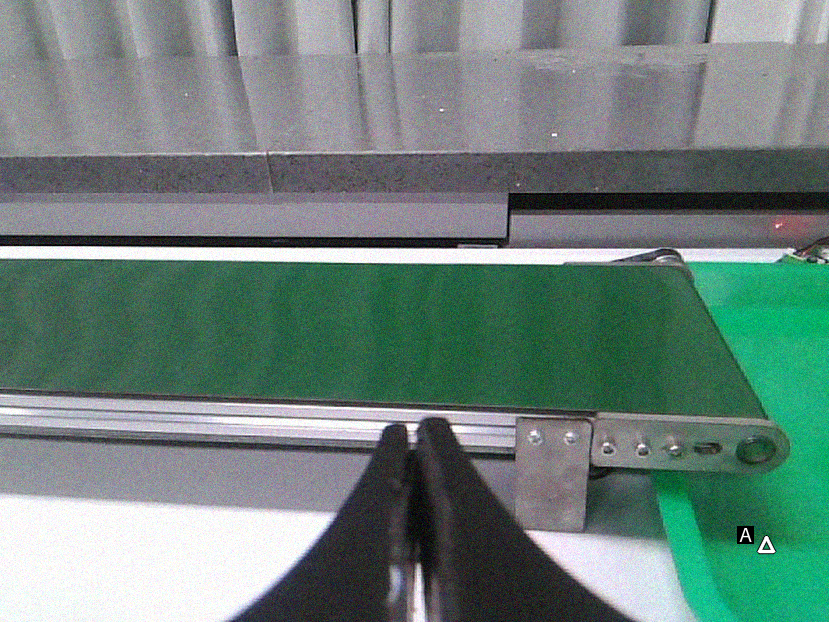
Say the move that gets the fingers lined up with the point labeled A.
Translate 16.3cm to the right and 14.4cm down.

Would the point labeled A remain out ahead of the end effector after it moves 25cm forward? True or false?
False

